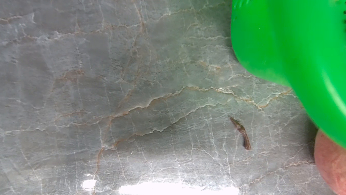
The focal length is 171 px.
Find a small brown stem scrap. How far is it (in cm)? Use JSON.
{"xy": [244, 134], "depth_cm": 14.5}
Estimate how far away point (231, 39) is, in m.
0.125
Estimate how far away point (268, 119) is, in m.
0.150
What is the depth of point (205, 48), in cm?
13.3
